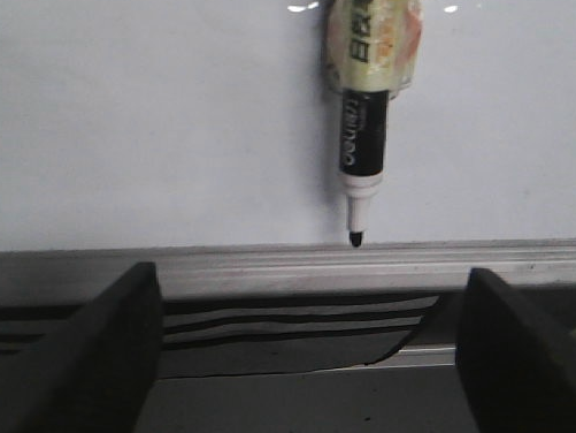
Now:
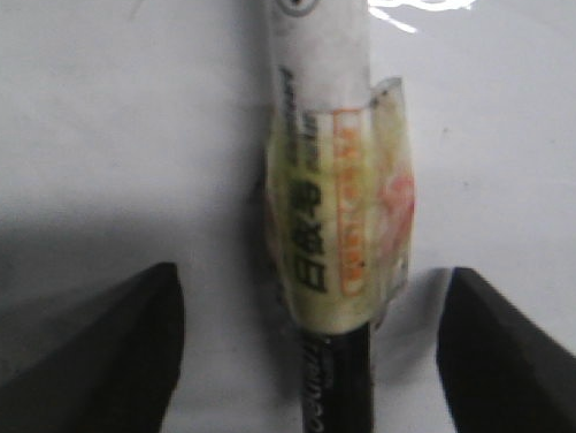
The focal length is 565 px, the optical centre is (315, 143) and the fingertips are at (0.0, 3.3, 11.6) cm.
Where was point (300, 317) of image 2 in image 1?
[349, 82]
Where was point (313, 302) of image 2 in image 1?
[359, 69]
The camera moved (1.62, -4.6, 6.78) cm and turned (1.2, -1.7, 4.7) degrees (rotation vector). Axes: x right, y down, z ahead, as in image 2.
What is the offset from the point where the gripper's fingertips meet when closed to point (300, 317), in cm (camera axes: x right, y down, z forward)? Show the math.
Same point in image 1: (349, 82)
Lens distortion: small
Corrected for the turn = (349, 82) rotated by (-1.2, 1.7, -4.7) degrees = (361, 91)
Shift in y = 91 − 317 = -226 px
Pixels from centre = 91 − 143 = -52 px
Depth = (focal length × move down − pixels from centre × move ahead) ÷ shift = (565 × (-4.6) − (-52) × 6.78) ÷ (-226) = (-2599 − (-352.56)) ÷ (-226) = -2246.44 ÷ (-226) = 9.9 cm
Right of the camera = (x − centre x) × depth ÷ focal length = (300 − 315) × 9.9 ÷ 565 = -0.3 cm
Down from the camera = (y − centre y) × depth ÷ focal length = (317 − 143) × 9.9 ÷ 565 = 3.0 cm
Offset = (right, down, depth) − fingertips = (-0.3, 3.0, 9.9) − (0.0, 3.3, 11.6) = (-0.3, -0.3, -1.7) cm
Is that point where the fingertips would close? yes
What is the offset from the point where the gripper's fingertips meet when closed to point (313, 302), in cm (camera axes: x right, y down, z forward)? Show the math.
Same point in image 1: (359, 69)
Lens distortion: small
Corrected for the turn = (359, 69) rotated by (-1.2, 1.7, -4.7) degrees = (370, 77)
Shift in y = 77 − 302 = -225 px
Pixels from centre = 77 − 143 = -66 px
Depth = (focal length × move down − pixels from centre × move ahead) ÷ shift = (565 × (-4.6) − (-66) × 6.78) ÷ (-225) = (-2599 − (-447.48)) ÷ (-225) = -2151.52 ÷ (-225) = 9.6 cm
Right of the camera = (x − centre x) × depth ÷ focal length = (313 − 315) × 9.6 ÷ 565 = 0.0 cm
Down from the camera = (y − centre y) × depth ÷ focal length = (302 − 143) × 9.6 ÷ 565 = 2.7 cm
Offset = (right, down, depth) − fingertips = (0.0, 2.7, 9.6) − (0.0, 3.3, 11.6) = (0.0, -0.6, -2.0) cm
Is that point where the fingertips would close? maybe
